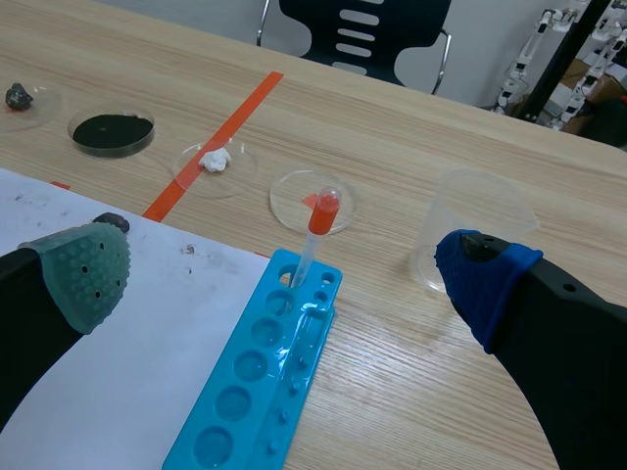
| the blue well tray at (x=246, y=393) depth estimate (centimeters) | 23.8 |
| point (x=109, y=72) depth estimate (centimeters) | 50.6 |
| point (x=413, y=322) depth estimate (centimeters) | 32.7 |
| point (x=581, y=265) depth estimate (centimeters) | 39.5 |
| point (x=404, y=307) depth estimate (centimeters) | 33.5 |
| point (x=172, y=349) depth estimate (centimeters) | 28.4 |
